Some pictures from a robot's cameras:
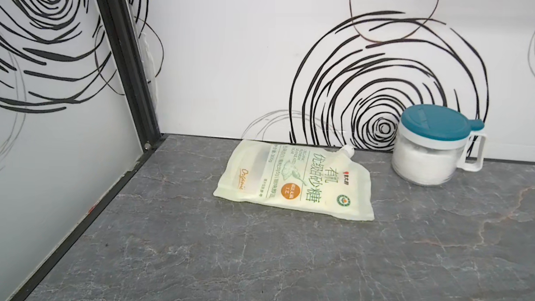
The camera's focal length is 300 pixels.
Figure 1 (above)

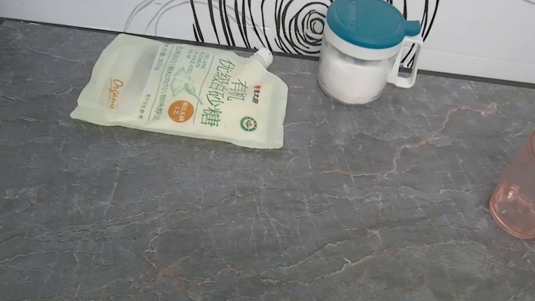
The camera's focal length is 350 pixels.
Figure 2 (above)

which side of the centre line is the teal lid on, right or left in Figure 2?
right
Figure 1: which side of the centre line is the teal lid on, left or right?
right
